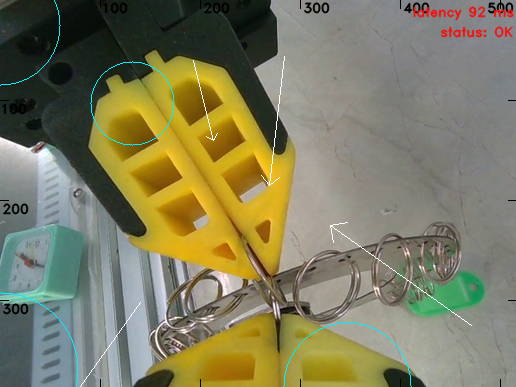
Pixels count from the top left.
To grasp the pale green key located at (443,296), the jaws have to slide right.
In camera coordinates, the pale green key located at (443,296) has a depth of 20.8cm.
